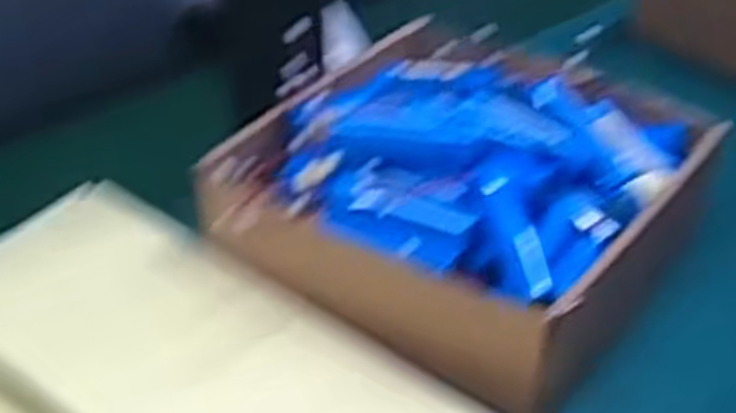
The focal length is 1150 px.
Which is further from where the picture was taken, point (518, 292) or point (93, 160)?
point (93, 160)

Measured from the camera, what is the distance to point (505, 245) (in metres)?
0.50

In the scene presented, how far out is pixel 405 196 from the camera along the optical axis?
0.50 m

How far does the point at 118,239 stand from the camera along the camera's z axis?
590 mm

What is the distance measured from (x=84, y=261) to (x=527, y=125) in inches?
8.99

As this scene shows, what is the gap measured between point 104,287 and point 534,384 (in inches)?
8.47

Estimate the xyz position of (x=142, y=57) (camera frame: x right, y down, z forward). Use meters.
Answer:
(-0.275, -0.182, 1.436)

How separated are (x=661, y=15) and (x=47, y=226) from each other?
42.6 centimetres

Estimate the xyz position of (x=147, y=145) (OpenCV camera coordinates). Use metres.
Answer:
(-0.256, -0.071, 1.361)

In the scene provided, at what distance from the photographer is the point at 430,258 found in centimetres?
49.5

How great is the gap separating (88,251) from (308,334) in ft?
0.41

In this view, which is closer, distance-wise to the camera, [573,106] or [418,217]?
[418,217]

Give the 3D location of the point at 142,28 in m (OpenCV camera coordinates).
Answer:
(-0.272, -0.216, 1.422)

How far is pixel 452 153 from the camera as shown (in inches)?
20.57

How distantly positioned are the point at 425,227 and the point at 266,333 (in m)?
0.10

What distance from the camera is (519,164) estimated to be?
1.705ft

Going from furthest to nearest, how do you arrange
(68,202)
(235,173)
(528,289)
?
(68,202) → (235,173) → (528,289)

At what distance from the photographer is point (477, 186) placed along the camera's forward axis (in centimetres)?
50.9

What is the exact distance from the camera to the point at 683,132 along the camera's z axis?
59.8 cm

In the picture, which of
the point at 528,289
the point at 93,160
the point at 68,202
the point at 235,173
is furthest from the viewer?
the point at 93,160

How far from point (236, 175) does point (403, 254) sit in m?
0.10

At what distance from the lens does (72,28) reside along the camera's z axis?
1405mm

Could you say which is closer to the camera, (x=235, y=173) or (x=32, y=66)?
(x=235, y=173)
